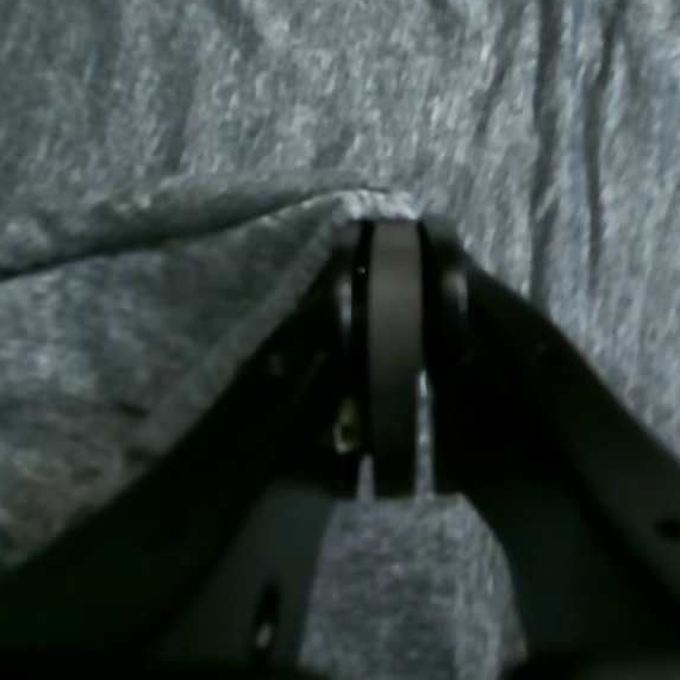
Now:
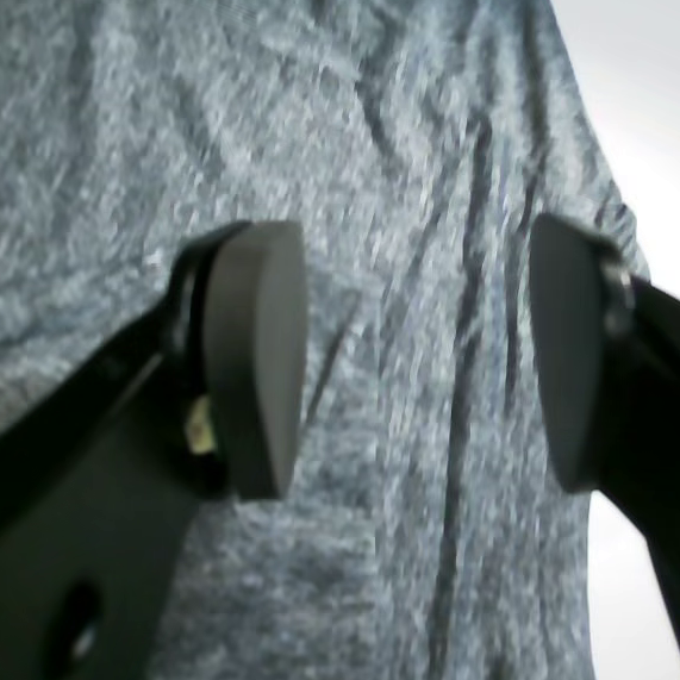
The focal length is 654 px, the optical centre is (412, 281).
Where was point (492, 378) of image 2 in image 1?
[573, 252]
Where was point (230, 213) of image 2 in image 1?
[270, 96]
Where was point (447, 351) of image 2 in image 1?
[521, 226]
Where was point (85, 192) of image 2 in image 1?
[117, 83]
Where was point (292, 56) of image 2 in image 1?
out of view
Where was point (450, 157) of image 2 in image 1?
[513, 3]
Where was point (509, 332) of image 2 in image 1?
[590, 200]
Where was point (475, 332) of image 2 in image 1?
[552, 203]
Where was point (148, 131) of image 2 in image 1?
[175, 8]
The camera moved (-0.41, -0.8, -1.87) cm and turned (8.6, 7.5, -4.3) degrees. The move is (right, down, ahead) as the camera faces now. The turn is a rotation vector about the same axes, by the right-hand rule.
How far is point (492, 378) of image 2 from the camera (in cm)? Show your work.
Match in image 1: (573, 252)
Lens distortion: small
Without the rotation = (573, 252) rotated by (-8.6, -7.5, 4.3) degrees = (483, 359)
Shift in y = 359 - 378 = -19 px
Pixels from centre = 359 - 281 = 78 px
Depth = (focal length * move down - pixels from centre * move ahead) / shift = (654 * (-0.8) - 78 * (-1.87)) / (-19) = (-523.2 - (-145.86)) / (-19) = -377.34 / (-19) = 19.9 cm
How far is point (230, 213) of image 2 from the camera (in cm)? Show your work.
Match in image 1: (270, 96)
Lens distortion: small
Without the rotation = (270, 96) rotated by (-8.6, -7.5, 4.3) degrees = (194, 181)
Shift in x = 194 - 230 = -36 px
Pixels from centre = 194 - 412 = -218 px
Depth = (focal length * move right - pixels from centre * move ahead) / shift = (654 * (-0.41) - (-218) * (-1.87)) / (-36) = (-268.14 - 407.66) / (-36) = -675.8 / (-36) = 18.8 cm
